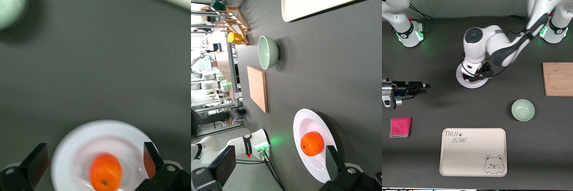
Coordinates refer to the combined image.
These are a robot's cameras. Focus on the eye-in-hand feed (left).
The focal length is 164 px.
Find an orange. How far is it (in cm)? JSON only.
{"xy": [105, 172], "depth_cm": 32.1}
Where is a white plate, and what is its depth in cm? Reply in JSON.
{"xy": [67, 157], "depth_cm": 34.0}
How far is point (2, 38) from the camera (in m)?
0.320
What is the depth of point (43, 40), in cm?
32.3
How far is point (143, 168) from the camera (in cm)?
35.4
